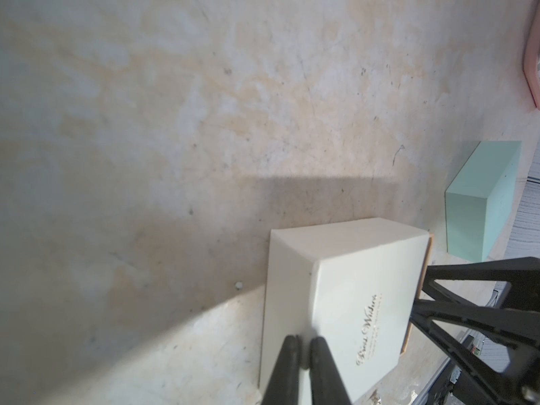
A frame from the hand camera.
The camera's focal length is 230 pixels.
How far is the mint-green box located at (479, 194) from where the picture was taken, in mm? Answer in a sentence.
The mint-green box has a depth from the camera of 207 millimetres.

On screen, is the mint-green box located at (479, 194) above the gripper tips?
Yes.

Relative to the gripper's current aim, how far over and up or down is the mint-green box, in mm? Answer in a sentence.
Relative to where the gripper currently aims, the mint-green box lies 167 millimetres to the right and 10 millimetres up.

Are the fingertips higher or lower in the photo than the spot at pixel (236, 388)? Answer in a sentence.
In the photo, the fingertips appear higher than the spot at pixel (236, 388).

